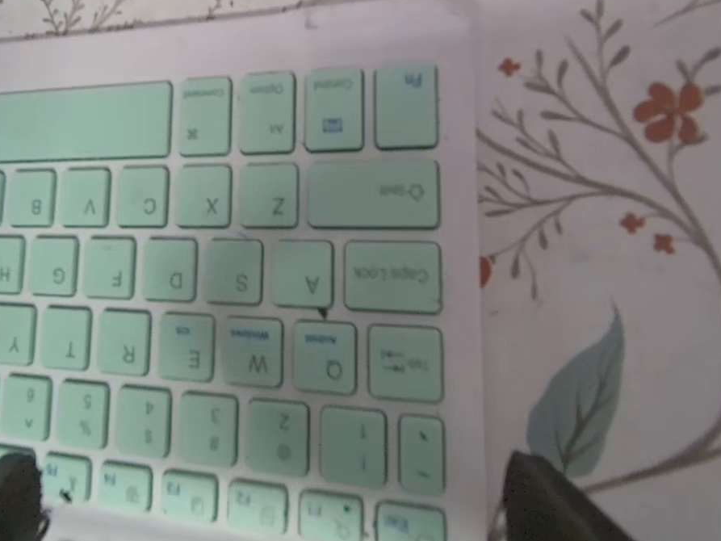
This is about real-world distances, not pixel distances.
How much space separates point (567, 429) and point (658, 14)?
85 mm

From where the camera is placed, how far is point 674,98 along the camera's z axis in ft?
0.41

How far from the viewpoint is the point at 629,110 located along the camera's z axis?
0.12 m

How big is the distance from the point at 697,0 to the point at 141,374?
15.2 cm

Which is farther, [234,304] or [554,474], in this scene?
[234,304]

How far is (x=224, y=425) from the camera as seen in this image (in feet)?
0.45

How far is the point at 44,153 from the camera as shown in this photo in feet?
0.46

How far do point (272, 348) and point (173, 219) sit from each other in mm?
40

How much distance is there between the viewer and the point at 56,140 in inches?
5.52

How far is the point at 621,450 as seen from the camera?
0.415 feet

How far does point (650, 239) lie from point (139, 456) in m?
0.13

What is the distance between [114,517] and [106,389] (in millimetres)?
29

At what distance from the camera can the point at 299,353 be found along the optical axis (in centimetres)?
13.3

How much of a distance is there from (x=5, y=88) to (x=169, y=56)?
5.5cm

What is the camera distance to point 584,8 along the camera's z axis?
4.92 inches

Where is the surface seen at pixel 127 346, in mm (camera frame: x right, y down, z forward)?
(-61, 19, 138)

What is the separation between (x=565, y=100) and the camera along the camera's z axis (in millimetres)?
126

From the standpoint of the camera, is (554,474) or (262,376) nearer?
(554,474)

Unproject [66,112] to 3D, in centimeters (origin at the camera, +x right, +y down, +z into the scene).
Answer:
(-8.4, -4.2, 14.0)

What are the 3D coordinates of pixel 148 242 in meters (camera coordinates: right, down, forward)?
(-0.057, -0.007, 0.137)

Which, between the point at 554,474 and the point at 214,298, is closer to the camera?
the point at 554,474
